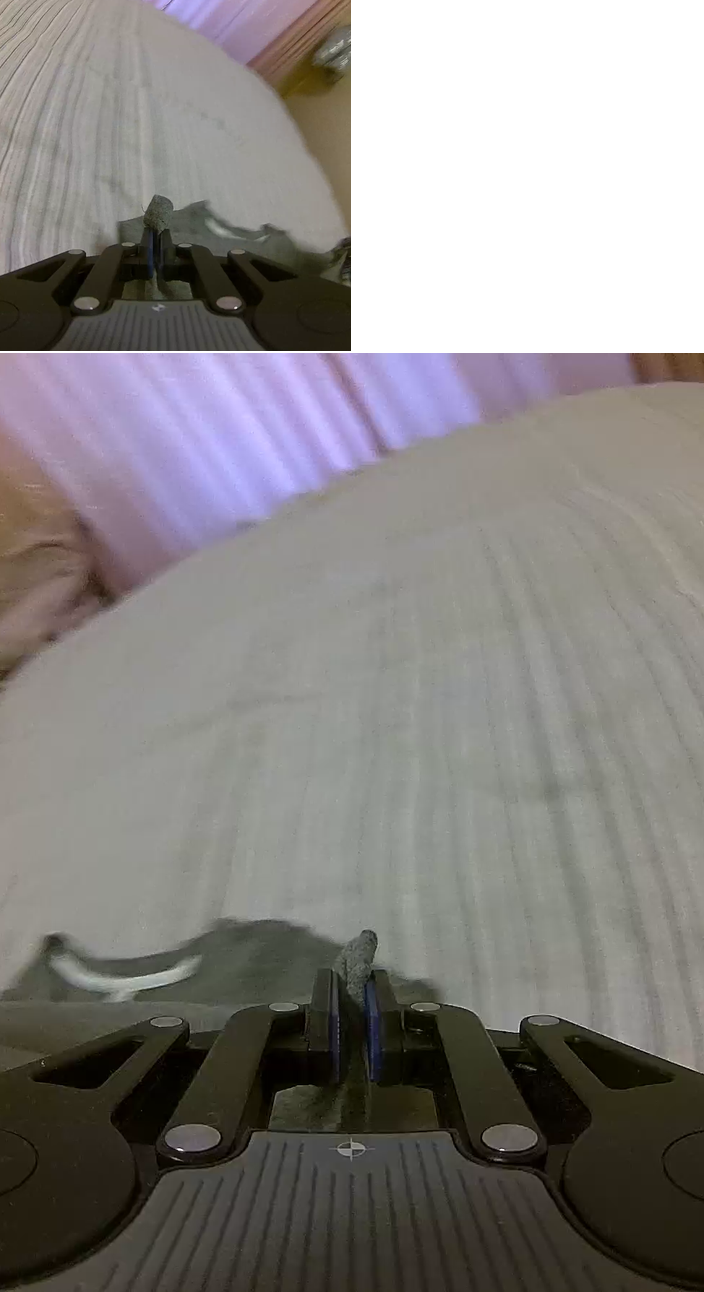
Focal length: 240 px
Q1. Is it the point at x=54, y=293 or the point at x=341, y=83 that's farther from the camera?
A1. The point at x=341, y=83 is the farther one.

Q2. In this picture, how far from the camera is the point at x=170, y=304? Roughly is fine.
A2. 61 millimetres.

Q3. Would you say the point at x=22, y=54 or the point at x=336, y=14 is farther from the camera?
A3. Looks like the point at x=336, y=14.

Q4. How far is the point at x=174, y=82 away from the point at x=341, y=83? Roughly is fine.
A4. Approximately 1768 millimetres.

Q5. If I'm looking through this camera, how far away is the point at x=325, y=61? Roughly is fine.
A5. Roughly 1484 millimetres from the viewpoint.

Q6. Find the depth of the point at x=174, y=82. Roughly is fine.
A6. Somewhere near 473 millimetres.

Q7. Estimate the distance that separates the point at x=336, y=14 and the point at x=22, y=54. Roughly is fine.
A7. About 2044 millimetres apart.

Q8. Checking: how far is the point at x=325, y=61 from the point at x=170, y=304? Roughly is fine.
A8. They're about 2080 millimetres apart.

